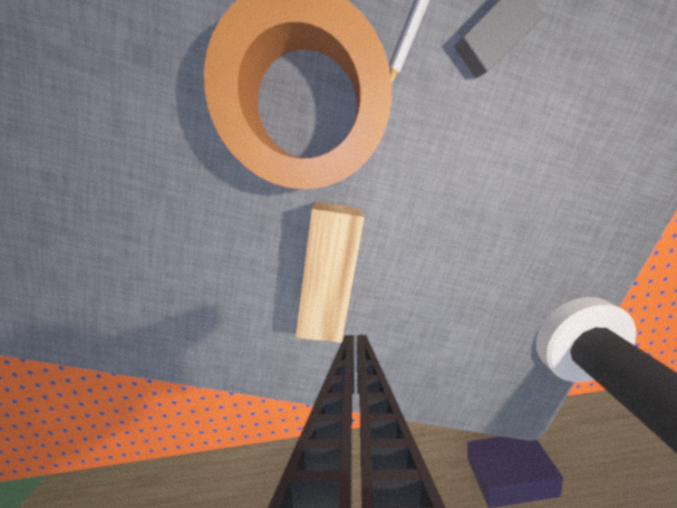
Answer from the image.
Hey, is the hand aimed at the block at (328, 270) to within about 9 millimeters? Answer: no
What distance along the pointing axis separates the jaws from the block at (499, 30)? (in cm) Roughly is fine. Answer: 14 centimeters
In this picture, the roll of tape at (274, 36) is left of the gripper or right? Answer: left
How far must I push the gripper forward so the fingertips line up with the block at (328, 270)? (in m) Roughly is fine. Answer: 0.11 meters
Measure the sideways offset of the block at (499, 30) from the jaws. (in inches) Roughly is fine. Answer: 4 inches right
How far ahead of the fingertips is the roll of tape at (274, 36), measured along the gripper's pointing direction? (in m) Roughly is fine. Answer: 0.11 meters
